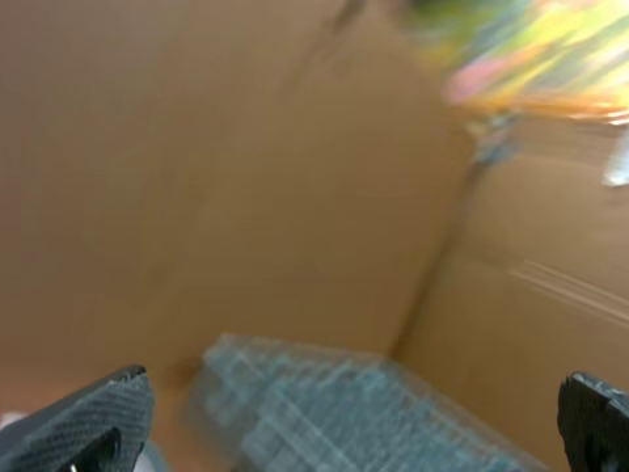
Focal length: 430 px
Operator: Camera distance of the surface at (x=12, y=327)? I need it in centimeters.
Robot: The surface at (x=12, y=327) sits about 57.5 cm away.
Operator: So how far is the surface at (x=95, y=164) from the surface at (x=60, y=316)? I need it in centimeters.
Robot: They're about 21.1 cm apart.
Operator: From the viewpoint of this shot, is the surface at (x=60, y=316) under 80 cm away?
Robot: yes
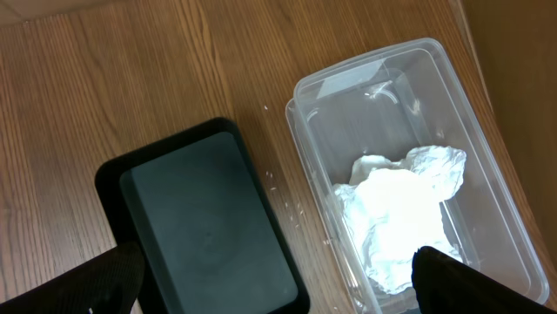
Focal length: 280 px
Operator: Camera distance of the surface at (x=195, y=51)? I need it in centimeters.
Robot: The surface at (x=195, y=51) sits about 41.5 cm away.
Operator: So how far is the surface at (x=378, y=109) from the surface at (x=344, y=166)? I need it in centimeters.
Robot: They're about 10.0 cm apart.
Operator: From the viewpoint of this shot, is the surface at (x=302, y=263) under 51 cm away?
Robot: yes
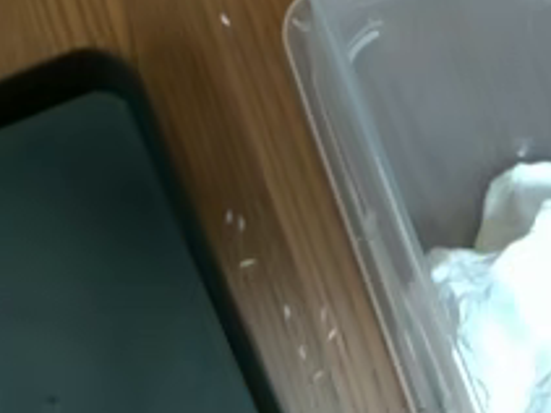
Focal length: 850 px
Operator: Camera distance of the surface at (x=202, y=296)? I need it in centimeters.
Robot: The surface at (x=202, y=296) sits about 39.4 cm away.
Operator: So how far is the surface at (x=202, y=296) from the surface at (x=58, y=406)? I need it in centimeters.
Robot: They're about 8.1 cm apart.
Operator: From the viewpoint of this shot, is the surface at (x=393, y=236) under 72 cm away?
Robot: yes
